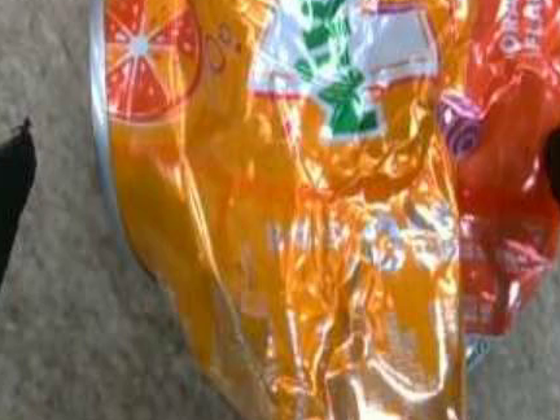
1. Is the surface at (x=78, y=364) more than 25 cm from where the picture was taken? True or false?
False.
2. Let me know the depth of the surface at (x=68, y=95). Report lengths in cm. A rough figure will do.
Around 14 cm.
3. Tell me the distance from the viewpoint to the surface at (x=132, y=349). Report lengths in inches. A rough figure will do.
Around 6 in.
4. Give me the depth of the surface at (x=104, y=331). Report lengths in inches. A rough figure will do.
Around 5 in.
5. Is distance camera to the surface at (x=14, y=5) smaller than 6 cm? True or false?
False.
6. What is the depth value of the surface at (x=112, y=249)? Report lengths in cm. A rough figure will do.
Around 14 cm.
